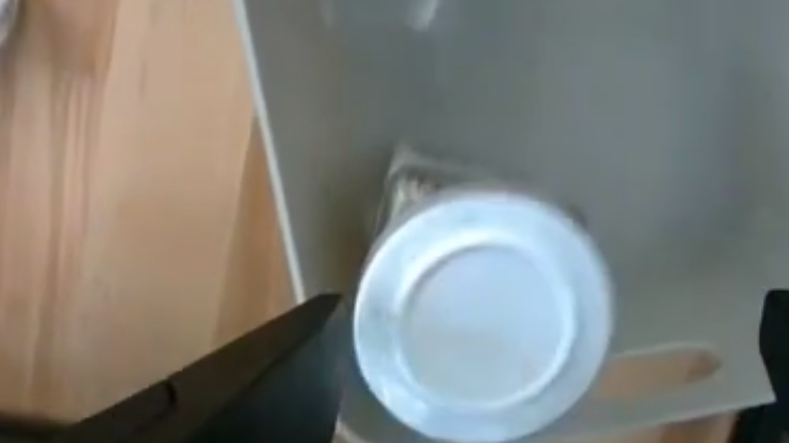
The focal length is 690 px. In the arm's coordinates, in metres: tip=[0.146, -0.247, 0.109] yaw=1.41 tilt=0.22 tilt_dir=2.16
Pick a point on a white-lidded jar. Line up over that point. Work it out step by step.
White-lidded jar: pixel (482, 316)
Going straight down, the gripper lands at: (557, 318)
Gap right in the image: about -0.013 m
Gap up in the image: about 0.003 m
Image right, in the arm's axes = (cos(yaw), sin(yaw)) = (cos(1.41), sin(1.41)) = (0.160, 0.987)
Image up, in the arm's axes = (-sin(yaw), cos(yaw)) = (-0.987, 0.160)
Move = gap right * image right + gap up * image up = -0.013 * (0.160, 0.987) + 0.003 * (-0.987, 0.160) = (-0.005, -0.012) m
Goal = tip + move = (0.146, -0.247) + (-0.005, -0.012) = (0.141, -0.259) m
Length of the move = sqrt((-0.005)^2 + (-0.012)^2) = 0.013 m
Lined up already (within 0.02 m)? 0.013 < 0.02, so yes
